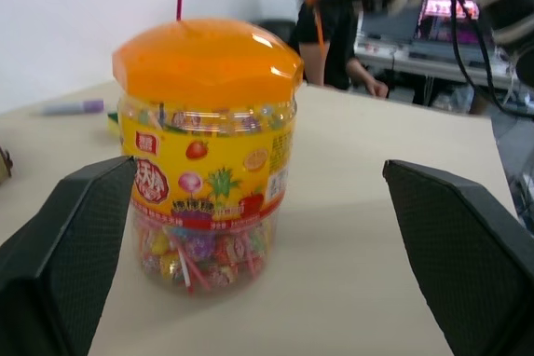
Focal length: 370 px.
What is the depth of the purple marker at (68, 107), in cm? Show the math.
Real size ≈ 9.4 cm
Opposite edges: (41, 109), (103, 106)
Size in pixels = √((103 − 41)² + (109 − 106)²) = 62 px
Distance = focal length × real size / size in pixels = 370 × 9.4 / 62 = 56.1 cm
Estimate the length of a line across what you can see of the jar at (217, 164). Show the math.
Real size ≈ 18.1 cm
Opposite edges: (203, 20), (230, 285)
Size in pixels = √((230 − 203)² + (285 − 20)²) = 266 px
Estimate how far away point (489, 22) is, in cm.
38.8
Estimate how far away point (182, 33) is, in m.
0.22
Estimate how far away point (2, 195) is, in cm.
35.9
